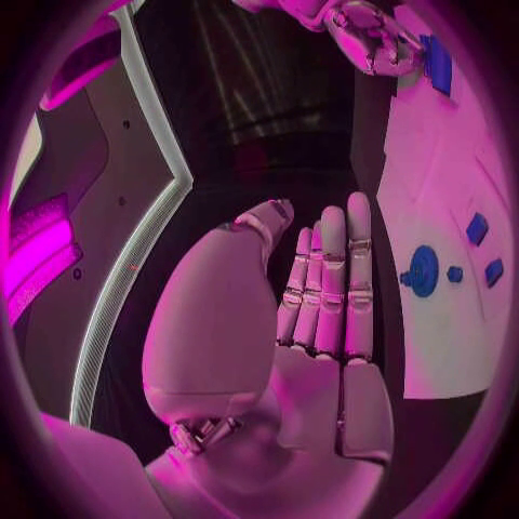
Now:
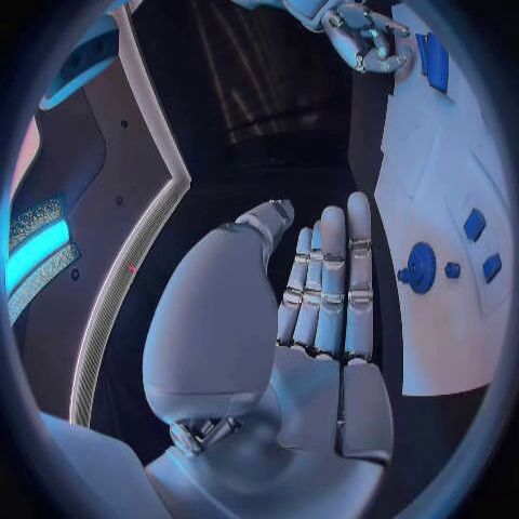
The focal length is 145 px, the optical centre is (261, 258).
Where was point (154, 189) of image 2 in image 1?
[155, 189]
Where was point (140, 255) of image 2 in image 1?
[141, 255]
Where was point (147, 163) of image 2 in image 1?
[149, 163]
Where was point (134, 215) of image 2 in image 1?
[136, 215]
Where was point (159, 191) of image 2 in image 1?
[161, 192]
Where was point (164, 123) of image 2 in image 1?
[166, 124]
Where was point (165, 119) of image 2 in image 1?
[167, 119]
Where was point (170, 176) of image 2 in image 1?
[172, 176]
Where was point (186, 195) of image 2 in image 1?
[188, 195]
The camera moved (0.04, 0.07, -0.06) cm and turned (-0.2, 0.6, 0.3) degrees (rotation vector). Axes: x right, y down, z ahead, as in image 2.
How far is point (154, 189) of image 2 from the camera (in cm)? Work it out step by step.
Same point in image 1: (155, 189)
Lens distortion: too large to triangulate
Estimated depth ~ 112.7 cm
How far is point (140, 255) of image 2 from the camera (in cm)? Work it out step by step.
Same point in image 1: (141, 255)
Lens distortion: too large to triangulate
Estimated depth ~ 104.5 cm
